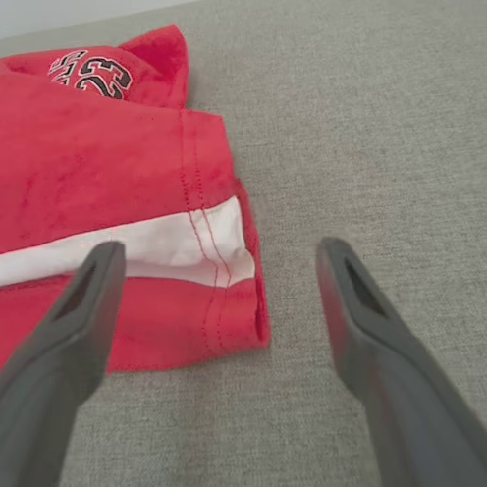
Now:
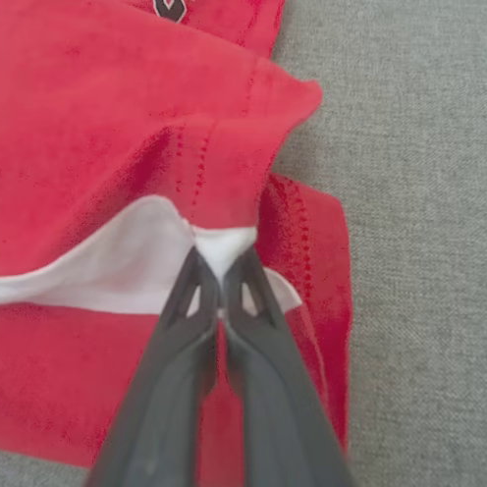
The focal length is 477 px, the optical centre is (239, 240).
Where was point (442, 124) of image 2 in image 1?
[302, 131]
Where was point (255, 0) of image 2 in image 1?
[169, 81]
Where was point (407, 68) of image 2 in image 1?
[276, 104]
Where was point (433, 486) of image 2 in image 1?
[323, 330]
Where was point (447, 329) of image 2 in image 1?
[319, 242]
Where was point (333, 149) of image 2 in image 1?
[233, 159]
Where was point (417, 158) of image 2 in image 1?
[288, 153]
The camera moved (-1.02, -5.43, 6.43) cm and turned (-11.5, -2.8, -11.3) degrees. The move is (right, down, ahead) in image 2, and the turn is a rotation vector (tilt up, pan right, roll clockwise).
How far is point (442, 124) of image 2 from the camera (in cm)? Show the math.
In image 1: (302, 131)
Lens distortion: small
Without the rotation = (302, 131) rotated by (11.5, 2.8, 11.3) degrees = (363, 42)
Parallax in y = 42 - 124 = -82 px
Pixels from centre = 42 - 240 = -198 px
Depth = (focal length * move down - pixels from centre * move ahead) / parallax = (477 * (-5.43) - (-198) * 6.43) / (-82) = (-2590.11 - (-1273.14)) / (-82) = -1316.97 / (-82) = 16.1 cm
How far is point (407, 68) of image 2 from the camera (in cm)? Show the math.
In image 1: (276, 104)
Lens distortion: small
Without the rotation = (276, 104) rotated by (11.5, 2.8, 11.3) degrees = (342, 6)
Parallax in x = 342 - 407 = -65 px
Pixels from centre = 342 - 239 = 103 px
Depth = (focal length * move right - pixels from centre * move ahead) / parallax = (477 * (-1.02) - 103 * 6.43) / (-65) = (-486.54 - 662.29) / (-65) = -1148.83 / (-65) = 17.7 cm
